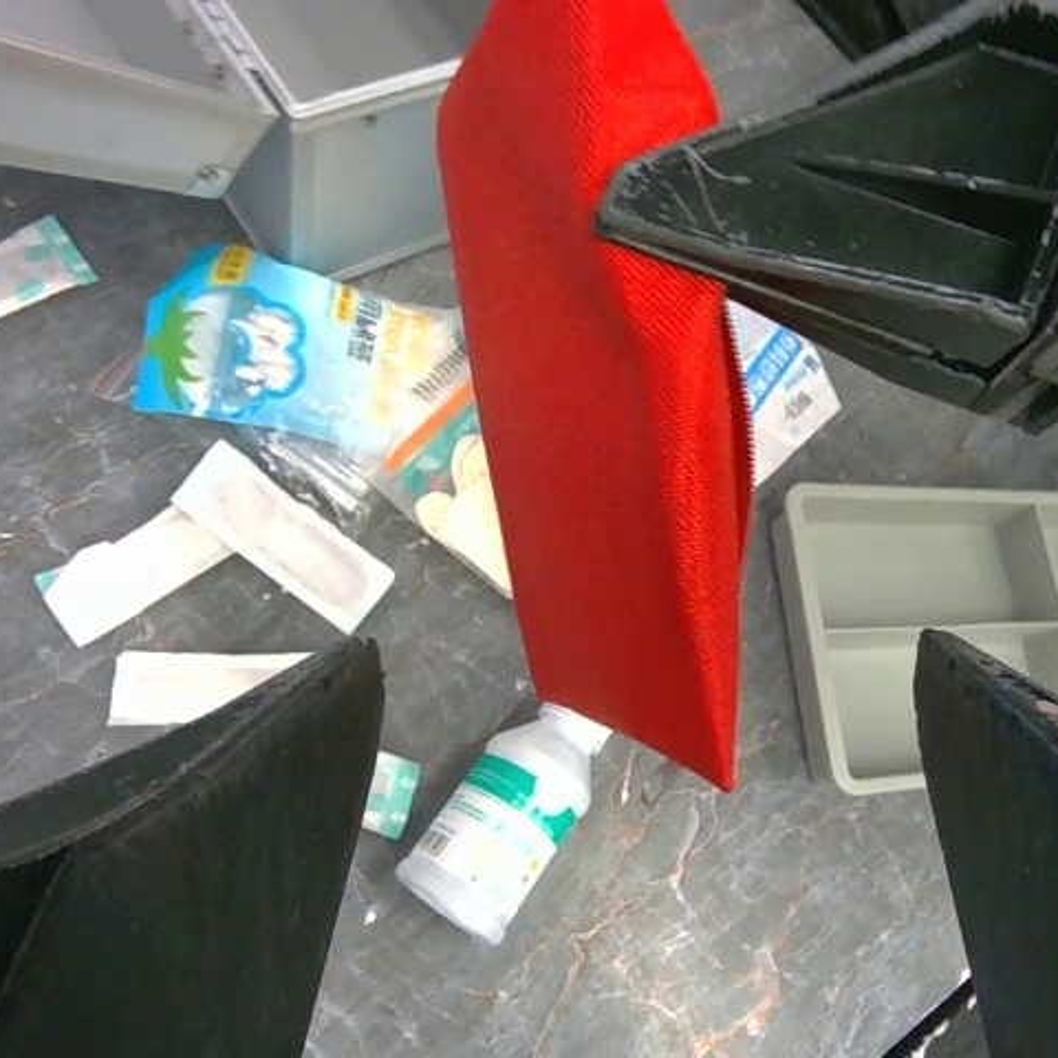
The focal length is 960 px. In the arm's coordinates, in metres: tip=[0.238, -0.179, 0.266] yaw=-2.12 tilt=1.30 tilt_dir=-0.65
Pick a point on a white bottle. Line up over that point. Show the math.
White bottle: at (488, 843)
Going straight down, the gripper lands at: (455, 811)
Gap right in the picture ≈ 0.012 m
Gap up in the picture ≈ -0.012 m
Picture right, in the arm's axes = (cos(yaw), sin(yaw)) = (cos(-2.12), sin(-2.12)) = (-0.522, -0.853)
Picture up, in the arm's axes = (-sin(yaw), cos(yaw)) = (0.853, -0.522)
Move = gap right × picture right + gap up × picture up = 0.012 × (-0.522, -0.853) + (-0.012) × (0.853, -0.522) = (-0.017, -0.004) m
New position = tip + move = (0.238, -0.179) + (-0.017, -0.004) = (0.221, -0.183) m
Distance to move = √((-0.017)² + (-0.004)²) = 0.017 m
Lined up before moving (within 0.02 m)? 0.017 < 0.02, so yes
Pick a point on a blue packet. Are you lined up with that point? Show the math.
Blue packet: at (281, 351)
Going straight down, the gripper lands at: (455, 811)
Gap right in the picture ≈ -0.084 m
Gap up in the picture ≈ 0.180 m
Picture right, in the arm's axes = (cos(yaw), sin(yaw)) = (cos(-2.12), sin(-2.12)) = (-0.522, -0.853)
Picture up, in the arm's axes = (-sin(yaw), cos(yaw)) = (0.853, -0.522)
Move = gap right × picture right + gap up × picture up = -0.084 × (-0.522, -0.853) + 0.180 × (0.853, -0.522) = (0.197, -0.022) m
New position = tip + move = (0.238, -0.179) + (0.197, -0.022) = (0.435, -0.201) m
Distance to move = √(0.197² + (-0.022)²) = 0.198 m
Lined up (within 0.02 m)? 0.198 ≥ 0.02, so no
